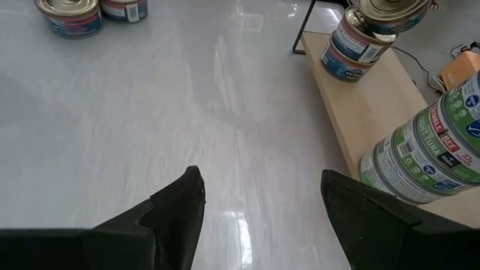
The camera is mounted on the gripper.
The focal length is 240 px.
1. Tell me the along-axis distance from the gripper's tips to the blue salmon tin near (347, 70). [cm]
The remaining forward travel before the fingers are even with the blue salmon tin near (347, 70) is 30.0 centimetres.
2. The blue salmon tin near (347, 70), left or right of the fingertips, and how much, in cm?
In the left-right direction, the blue salmon tin near (347, 70) is displaced from the claw by 15.0 centimetres right.
